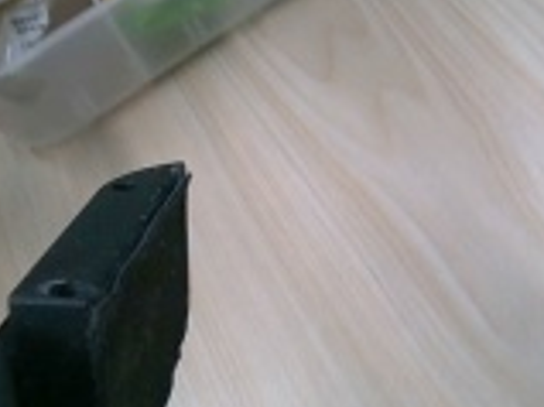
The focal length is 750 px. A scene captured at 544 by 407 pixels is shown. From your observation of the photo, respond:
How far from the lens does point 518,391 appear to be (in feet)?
0.64

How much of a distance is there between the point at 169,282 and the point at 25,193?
0.710 feet

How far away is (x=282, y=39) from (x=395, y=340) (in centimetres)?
13.1

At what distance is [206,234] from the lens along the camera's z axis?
0.832 feet

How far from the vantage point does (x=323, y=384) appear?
0.21m

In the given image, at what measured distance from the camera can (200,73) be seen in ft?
0.96

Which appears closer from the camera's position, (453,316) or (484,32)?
(453,316)

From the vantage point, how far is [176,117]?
0.936 feet

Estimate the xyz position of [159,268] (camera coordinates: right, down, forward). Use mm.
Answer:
(-13, 7, 87)

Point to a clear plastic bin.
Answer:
(111, 73)

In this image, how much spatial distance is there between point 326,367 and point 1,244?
13.6cm

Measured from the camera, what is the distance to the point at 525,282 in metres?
0.21

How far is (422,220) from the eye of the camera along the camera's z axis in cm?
22.9

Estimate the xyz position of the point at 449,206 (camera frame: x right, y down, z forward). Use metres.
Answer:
(0.055, 0.001, 0.228)

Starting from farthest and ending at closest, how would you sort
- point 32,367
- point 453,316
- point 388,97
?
point 388,97, point 453,316, point 32,367

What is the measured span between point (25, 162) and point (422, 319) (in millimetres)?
172

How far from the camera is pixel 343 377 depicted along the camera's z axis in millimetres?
213

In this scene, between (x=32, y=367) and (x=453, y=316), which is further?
(x=453, y=316)
